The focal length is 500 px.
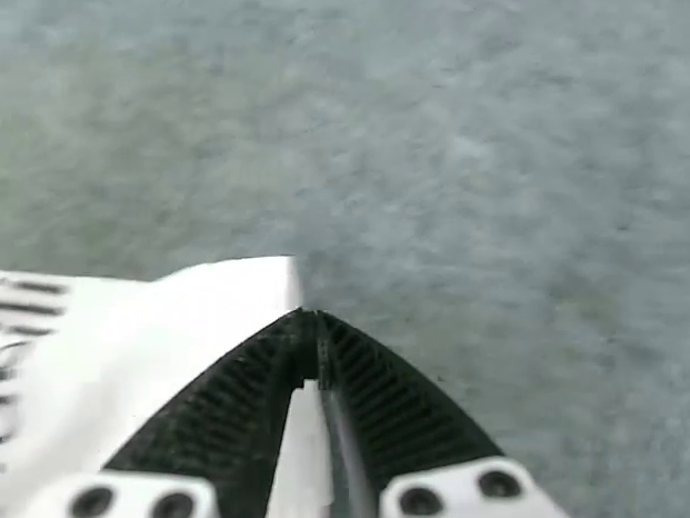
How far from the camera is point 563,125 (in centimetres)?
17.6

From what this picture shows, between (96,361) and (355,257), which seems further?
(355,257)

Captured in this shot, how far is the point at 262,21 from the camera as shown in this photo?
0.572 feet

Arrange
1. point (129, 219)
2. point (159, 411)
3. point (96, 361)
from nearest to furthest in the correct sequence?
point (159, 411) < point (96, 361) < point (129, 219)

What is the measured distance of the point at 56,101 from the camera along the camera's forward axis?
16.7cm

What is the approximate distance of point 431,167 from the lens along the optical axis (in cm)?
17.0

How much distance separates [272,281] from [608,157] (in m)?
0.123

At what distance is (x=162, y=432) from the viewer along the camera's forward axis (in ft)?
0.291

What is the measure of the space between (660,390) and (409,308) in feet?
0.277

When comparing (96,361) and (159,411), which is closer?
(159,411)

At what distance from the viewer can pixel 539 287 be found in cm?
16.6

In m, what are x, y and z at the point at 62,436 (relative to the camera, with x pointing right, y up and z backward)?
(-0.073, -0.046, -0.131)

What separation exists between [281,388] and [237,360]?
0.011 m

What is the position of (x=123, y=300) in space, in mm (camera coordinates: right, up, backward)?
(-64, -12, -146)

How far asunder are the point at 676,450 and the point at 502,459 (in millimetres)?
114

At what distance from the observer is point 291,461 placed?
140mm

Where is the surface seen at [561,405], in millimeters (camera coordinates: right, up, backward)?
(68, -46, -160)

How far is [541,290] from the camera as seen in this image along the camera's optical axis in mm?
166

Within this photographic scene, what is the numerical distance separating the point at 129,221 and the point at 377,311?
0.277 ft

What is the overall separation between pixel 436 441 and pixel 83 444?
0.095 metres

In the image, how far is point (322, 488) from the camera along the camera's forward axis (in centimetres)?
14.2

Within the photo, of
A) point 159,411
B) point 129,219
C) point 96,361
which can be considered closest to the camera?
point 159,411
